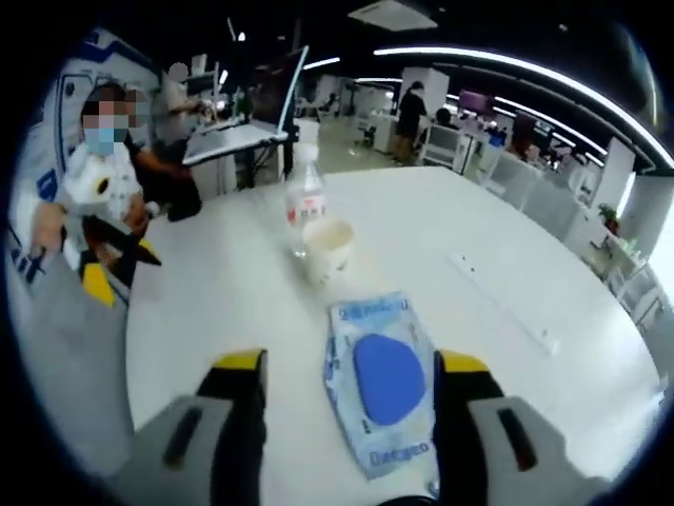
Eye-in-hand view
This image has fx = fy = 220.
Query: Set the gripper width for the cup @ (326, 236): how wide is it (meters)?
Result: 0.057
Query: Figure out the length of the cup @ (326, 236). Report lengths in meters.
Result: 0.093
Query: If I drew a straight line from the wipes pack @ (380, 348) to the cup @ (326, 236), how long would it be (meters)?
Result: 0.154
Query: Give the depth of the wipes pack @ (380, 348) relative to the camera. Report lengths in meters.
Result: 0.235
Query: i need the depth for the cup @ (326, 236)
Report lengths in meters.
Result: 0.284
